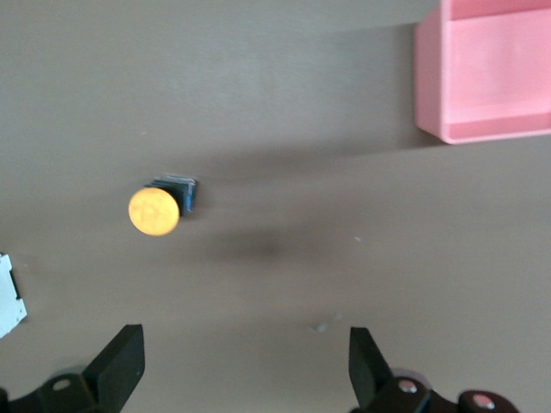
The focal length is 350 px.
What's the camera's distance to the spot at (286, 350)?
A) 75.7 centimeters B) 39.9 centimeters C) 273.0 centimeters D) 143.8 centimeters
B
Check whether the distance from the camera to the spot at (173, 188) is below 40 centimeters.
A) No B) Yes
B
Quick one: depth of the spot at (26, 282)?
A) 52.9 centimeters B) 18.5 centimeters C) 26.2 centimeters D) 37.3 centimeters
D
which is nearer, the spot at (227, 206) or the spot at (270, 394)
A) the spot at (270, 394) B) the spot at (227, 206)
B
Guess how far the spot at (247, 400) is from the lens.
A) 41.6 centimeters B) 19.4 centimeters
A
